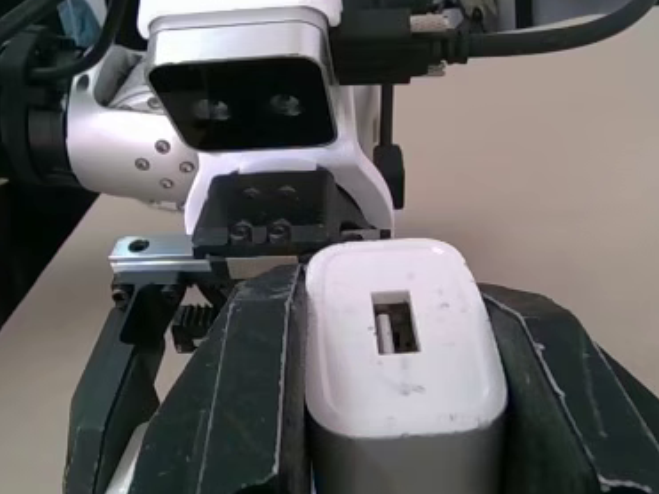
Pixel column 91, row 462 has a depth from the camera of 15.3 centimeters.
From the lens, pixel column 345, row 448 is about 7.4 centimeters away.
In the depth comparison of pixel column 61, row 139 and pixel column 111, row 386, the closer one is pixel column 111, row 386.
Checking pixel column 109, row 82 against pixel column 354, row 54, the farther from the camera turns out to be pixel column 109, row 82.
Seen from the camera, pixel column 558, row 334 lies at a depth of 7.5 centimeters.
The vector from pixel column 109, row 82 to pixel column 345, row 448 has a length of 22.6 centimeters.
